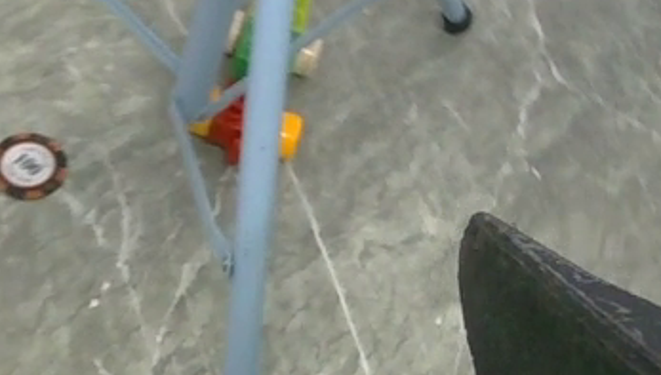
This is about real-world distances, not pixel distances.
Length of the straight line joining pixel (393, 6) and pixel (138, 136)?
=> 0.210 m
Are the camera and pixel (347, 109) less than 1.2 m apart?
=> yes
Is pixel (593, 153) further away from the camera than pixel (4, 269)?
=> yes
Camera-to-pixel (393, 6) range?
=> 0.563 m
Compute the depth of pixel (549, 282) in camera coordinates.
=> 0.110 m
